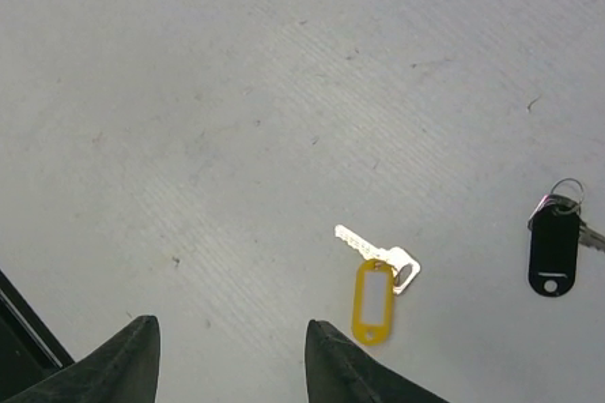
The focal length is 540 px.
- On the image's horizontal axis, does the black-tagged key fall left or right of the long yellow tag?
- right
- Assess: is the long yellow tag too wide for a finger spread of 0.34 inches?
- yes
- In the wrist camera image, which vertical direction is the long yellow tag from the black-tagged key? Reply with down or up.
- down
